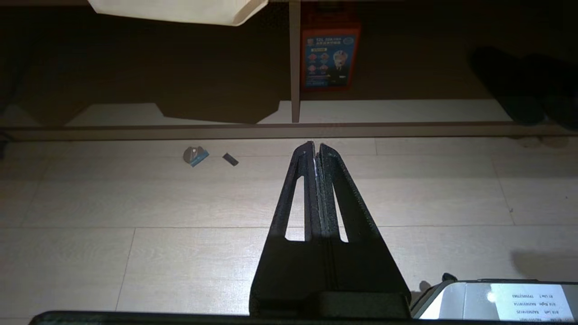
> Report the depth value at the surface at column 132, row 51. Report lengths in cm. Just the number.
87.2
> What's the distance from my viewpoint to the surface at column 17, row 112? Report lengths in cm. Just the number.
79.1
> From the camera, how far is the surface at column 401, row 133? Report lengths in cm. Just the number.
80.3
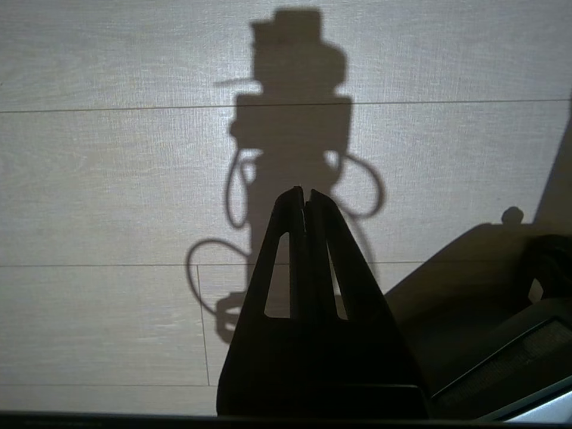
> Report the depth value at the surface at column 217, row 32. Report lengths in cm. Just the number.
41.4
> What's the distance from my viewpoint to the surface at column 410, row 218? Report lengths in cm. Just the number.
48.3
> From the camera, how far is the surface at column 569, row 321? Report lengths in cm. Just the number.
29.9
